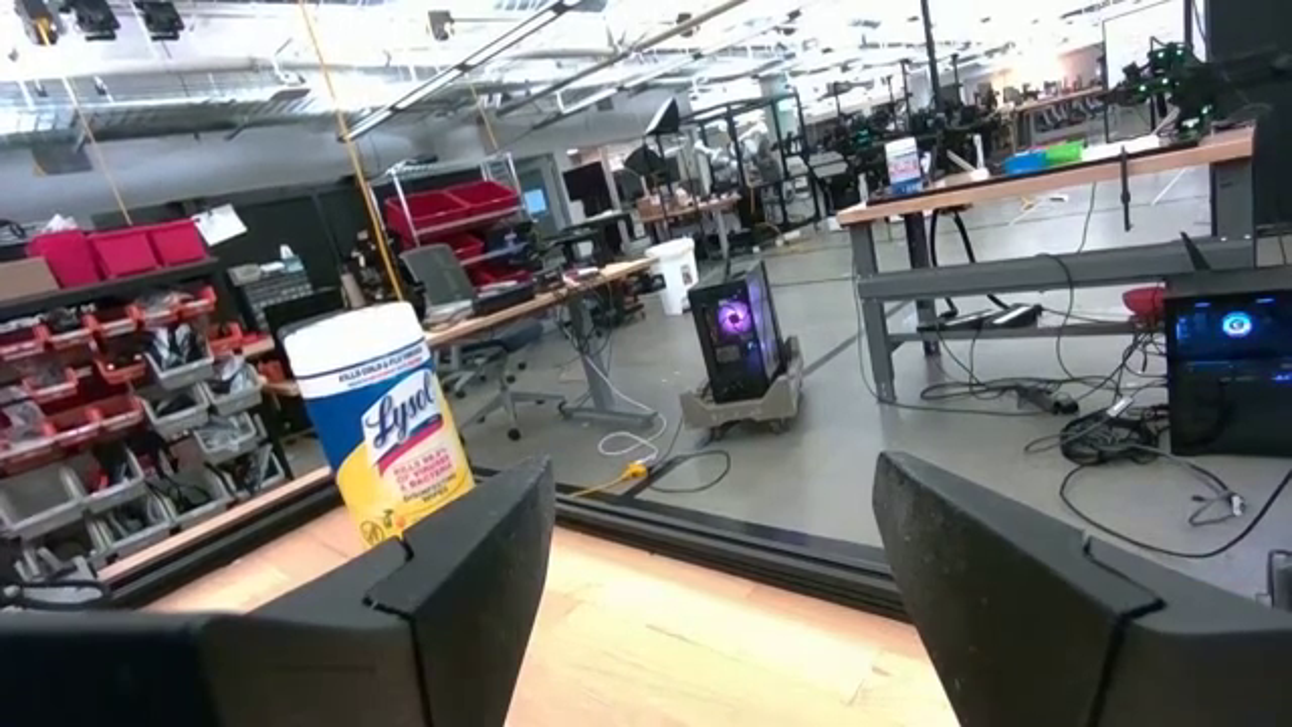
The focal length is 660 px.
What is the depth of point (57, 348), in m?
1.75
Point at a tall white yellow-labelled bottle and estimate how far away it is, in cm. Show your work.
Position in the image: (360, 360)
Edges: (321, 442), (442, 396)
Apparent size = sqrt((442 - 321)**2 + (442 - 396)**2) = 129 px
Real size ~ 9.8 cm
Distance from the camera = focal length * real size / apparent size = 660 * 9.8 / 129 = 50.1 cm
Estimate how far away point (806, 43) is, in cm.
474.6
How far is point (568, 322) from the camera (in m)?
3.10
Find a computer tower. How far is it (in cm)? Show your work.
Position in the image: (733, 309)
Edges: (726, 278), (753, 396)
Apparent size = sqrt((753 - 726)**2 + (396 - 278)**2) = 121 px
Real size ~ 47.7 cm
Distance from the camera = focal length * real size / apparent size = 660 * 47.7 / 121 = 260.2 cm
